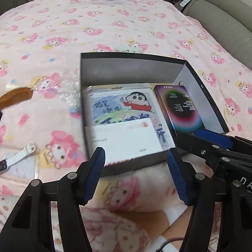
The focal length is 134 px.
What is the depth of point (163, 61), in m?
0.33
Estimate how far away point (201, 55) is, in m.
0.55
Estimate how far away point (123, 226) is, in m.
0.15
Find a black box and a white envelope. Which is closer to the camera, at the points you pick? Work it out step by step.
Black box: pixel (136, 58), depth ≈ 30.4 cm
White envelope: pixel (123, 141), depth ≈ 24.7 cm
Depths: 24.7 < 30.4
Answer: white envelope
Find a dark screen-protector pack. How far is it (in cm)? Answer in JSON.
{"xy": [181, 109], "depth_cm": 32.7}
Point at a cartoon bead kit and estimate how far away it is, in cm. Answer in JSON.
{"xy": [127, 105], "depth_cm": 29.0}
